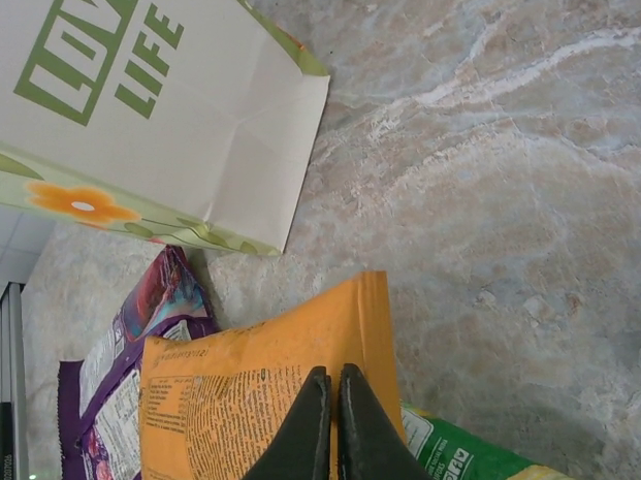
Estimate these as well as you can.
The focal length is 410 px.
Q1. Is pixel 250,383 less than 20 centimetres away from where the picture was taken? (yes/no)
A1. yes

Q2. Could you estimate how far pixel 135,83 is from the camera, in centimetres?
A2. 16.5

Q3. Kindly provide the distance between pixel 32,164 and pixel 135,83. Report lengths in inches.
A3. 2.0

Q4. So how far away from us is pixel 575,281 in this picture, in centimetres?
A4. 13.2

